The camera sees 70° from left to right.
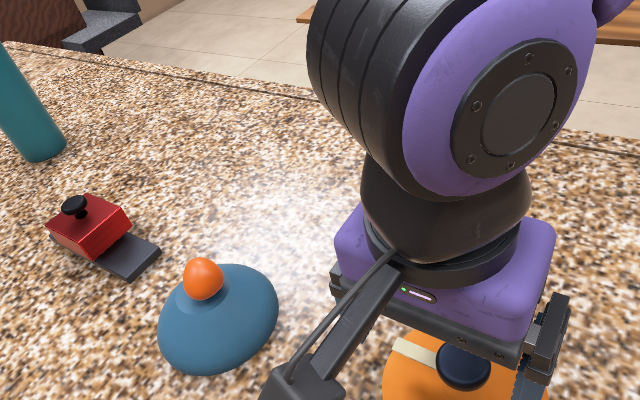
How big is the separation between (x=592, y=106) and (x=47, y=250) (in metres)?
2.201

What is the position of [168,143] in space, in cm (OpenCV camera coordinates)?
(-23.4, -8.7, 70.7)

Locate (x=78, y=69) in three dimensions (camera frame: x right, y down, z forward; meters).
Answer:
(-0.534, -0.289, 1.011)

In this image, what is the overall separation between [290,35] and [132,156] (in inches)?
110.55

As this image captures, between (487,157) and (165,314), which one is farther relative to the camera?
(165,314)

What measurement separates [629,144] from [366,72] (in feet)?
1.655

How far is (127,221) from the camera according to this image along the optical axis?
527 mm

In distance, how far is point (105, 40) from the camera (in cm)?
253.0

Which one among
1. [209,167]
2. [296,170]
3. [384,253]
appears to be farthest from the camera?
[209,167]

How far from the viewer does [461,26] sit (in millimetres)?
115

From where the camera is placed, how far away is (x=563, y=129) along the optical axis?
552 mm

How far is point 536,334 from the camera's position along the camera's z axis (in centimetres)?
21.6

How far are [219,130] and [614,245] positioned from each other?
536 mm

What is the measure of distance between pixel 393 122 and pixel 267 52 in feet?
10.446

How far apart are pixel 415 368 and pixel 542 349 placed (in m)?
0.156

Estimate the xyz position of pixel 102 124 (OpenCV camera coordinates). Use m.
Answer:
(-0.378, -0.131, 0.795)

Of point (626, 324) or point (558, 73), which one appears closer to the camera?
point (558, 73)

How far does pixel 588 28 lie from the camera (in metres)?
0.130

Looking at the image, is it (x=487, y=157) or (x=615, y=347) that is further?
(x=615, y=347)

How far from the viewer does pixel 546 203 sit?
47.7 cm

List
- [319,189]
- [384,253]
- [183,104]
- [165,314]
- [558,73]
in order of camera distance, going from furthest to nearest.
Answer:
[183,104]
[319,189]
[165,314]
[384,253]
[558,73]

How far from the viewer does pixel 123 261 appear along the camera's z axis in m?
0.510

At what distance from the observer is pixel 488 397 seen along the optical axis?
1.068 ft
